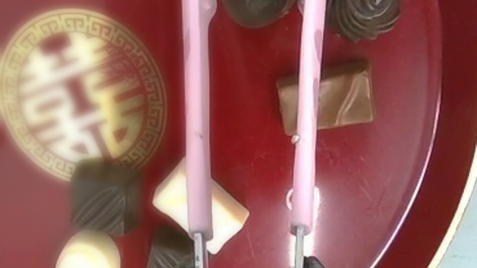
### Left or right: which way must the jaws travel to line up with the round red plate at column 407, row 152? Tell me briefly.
Looks like right.

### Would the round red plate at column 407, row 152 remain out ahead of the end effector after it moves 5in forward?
no

